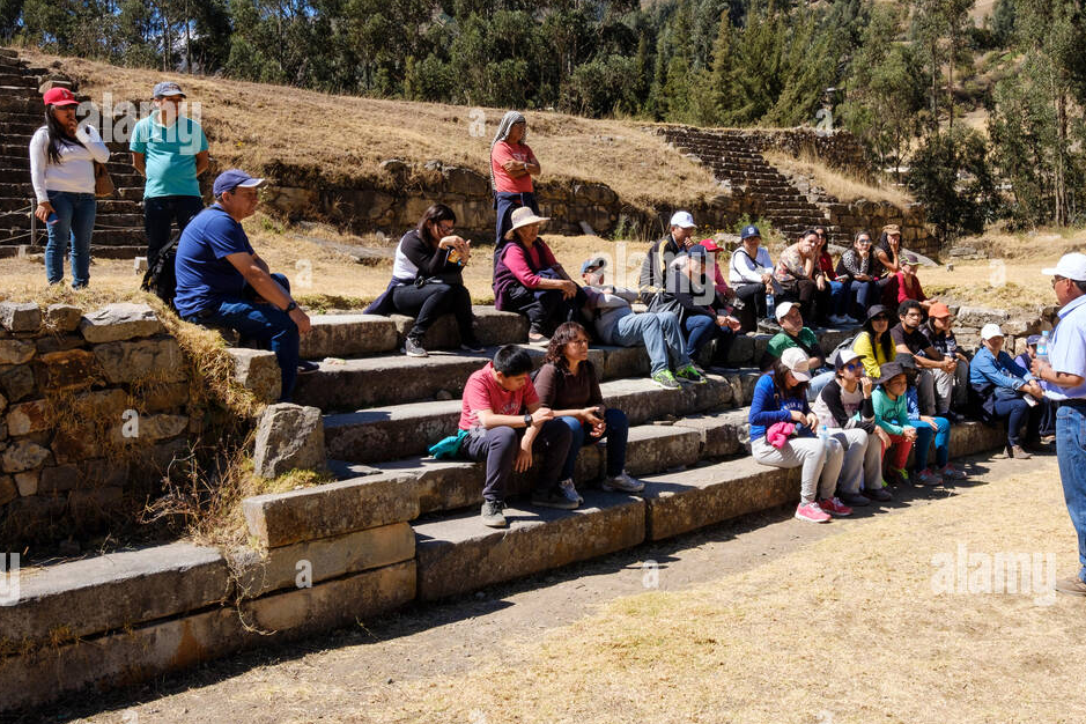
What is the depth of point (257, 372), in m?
5.016
